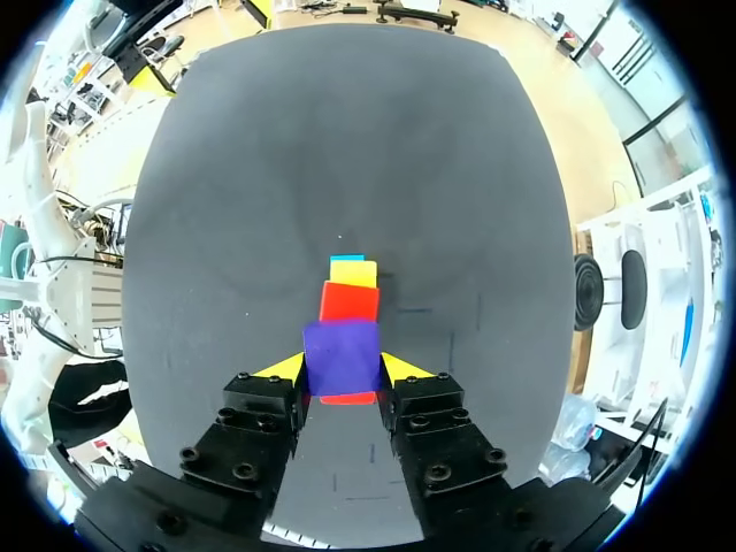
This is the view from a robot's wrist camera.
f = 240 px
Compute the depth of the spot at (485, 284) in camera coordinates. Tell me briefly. Along the camera's viewing axis, the spot at (485, 284) is 0.244 meters out.
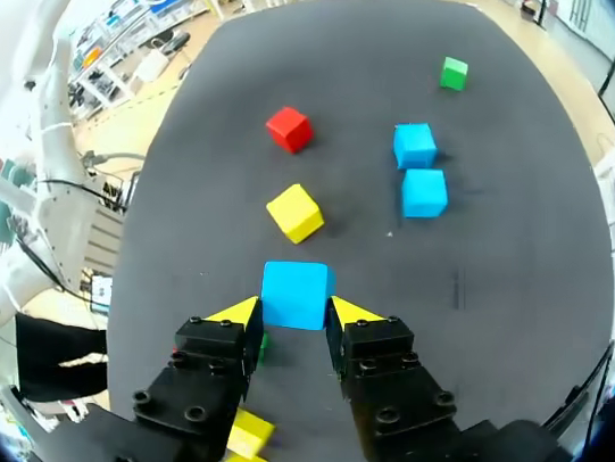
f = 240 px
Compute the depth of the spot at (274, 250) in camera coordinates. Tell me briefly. Along the camera's viewing axis, the spot at (274, 250) is 0.204 meters out.
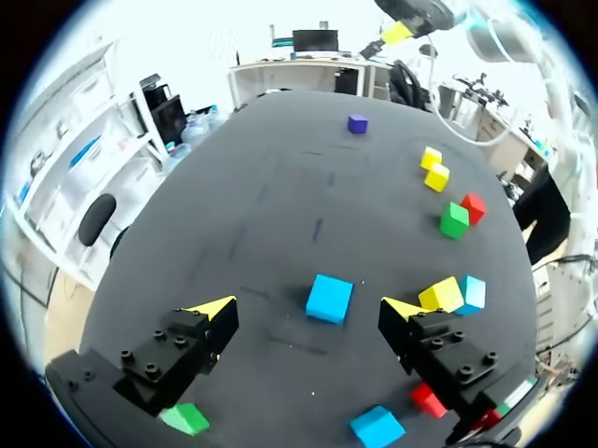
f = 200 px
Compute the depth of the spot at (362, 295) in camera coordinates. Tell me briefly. Along the camera's viewing axis, the spot at (362, 295) is 0.174 meters out.
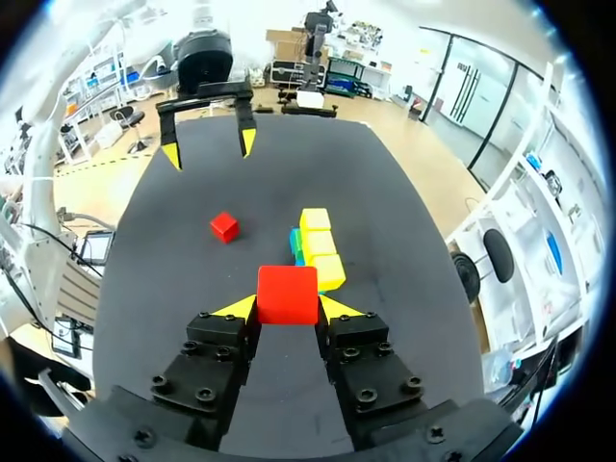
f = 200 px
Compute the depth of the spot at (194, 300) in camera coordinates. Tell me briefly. Along the camera's viewing axis, the spot at (194, 300) is 0.243 meters out.
